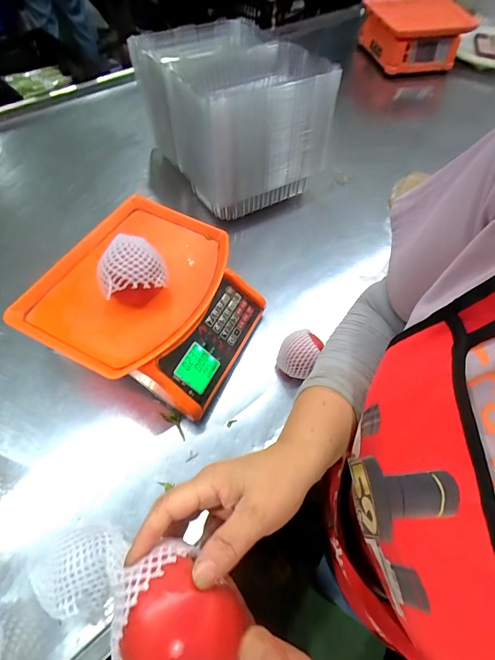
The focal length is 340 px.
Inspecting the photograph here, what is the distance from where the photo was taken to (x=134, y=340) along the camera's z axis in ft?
1.48

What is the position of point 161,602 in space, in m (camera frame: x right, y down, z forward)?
(-0.053, 0.168, 0.212)

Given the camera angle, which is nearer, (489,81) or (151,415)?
(151,415)

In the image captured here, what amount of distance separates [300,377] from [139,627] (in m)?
0.38

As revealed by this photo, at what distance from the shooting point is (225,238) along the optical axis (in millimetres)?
543

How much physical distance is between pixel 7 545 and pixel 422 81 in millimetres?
1661

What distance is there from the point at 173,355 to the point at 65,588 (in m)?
0.28

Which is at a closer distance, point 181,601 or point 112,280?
point 181,601

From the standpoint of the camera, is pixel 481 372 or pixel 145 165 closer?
pixel 481 372

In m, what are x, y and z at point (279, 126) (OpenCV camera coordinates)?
(0.055, -0.352, 0.596)

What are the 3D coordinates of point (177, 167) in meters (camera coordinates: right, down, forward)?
(-0.156, -0.363, 0.766)

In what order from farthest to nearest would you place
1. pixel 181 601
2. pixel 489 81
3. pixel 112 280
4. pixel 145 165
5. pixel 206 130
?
pixel 489 81, pixel 145 165, pixel 206 130, pixel 112 280, pixel 181 601

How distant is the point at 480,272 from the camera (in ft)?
0.70

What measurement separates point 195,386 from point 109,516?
0.20 m

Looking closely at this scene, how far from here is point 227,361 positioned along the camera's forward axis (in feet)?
1.77

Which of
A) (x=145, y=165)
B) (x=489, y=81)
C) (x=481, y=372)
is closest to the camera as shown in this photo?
(x=481, y=372)

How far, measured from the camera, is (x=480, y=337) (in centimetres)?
20.3

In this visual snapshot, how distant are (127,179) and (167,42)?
11.46 inches

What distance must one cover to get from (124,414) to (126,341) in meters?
0.14

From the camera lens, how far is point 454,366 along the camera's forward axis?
0.689 feet

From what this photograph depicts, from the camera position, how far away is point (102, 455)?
19.48 inches

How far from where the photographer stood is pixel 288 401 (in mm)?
538

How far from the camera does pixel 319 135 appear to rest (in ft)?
2.27
